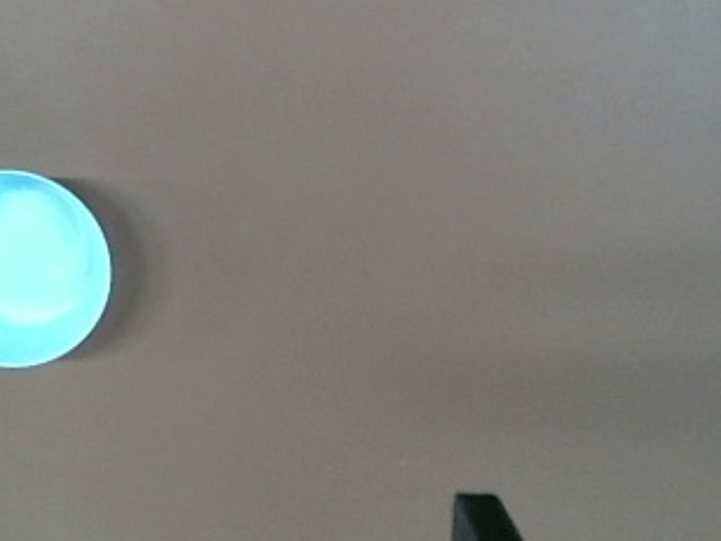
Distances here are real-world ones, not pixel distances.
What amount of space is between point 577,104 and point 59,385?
374mm

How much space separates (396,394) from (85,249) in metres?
0.221

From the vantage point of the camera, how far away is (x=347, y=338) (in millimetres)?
592

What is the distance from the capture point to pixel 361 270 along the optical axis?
0.583m

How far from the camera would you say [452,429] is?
614 millimetres

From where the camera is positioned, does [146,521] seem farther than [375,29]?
Yes

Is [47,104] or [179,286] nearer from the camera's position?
[47,104]

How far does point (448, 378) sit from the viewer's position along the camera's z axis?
60.5cm

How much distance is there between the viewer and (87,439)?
58.9cm

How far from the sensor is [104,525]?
60.3cm

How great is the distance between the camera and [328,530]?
0.620 meters

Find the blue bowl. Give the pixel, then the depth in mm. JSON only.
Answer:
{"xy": [10, 268], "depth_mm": 557}

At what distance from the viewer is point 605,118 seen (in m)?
0.577

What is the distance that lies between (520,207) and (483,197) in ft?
0.081

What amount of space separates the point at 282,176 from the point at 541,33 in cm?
18.2

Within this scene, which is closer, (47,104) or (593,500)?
(47,104)

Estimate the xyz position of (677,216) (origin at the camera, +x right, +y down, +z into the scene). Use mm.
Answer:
(199, -35, 597)

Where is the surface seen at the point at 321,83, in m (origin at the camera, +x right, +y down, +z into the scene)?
(-0.024, -0.116, 0.553)
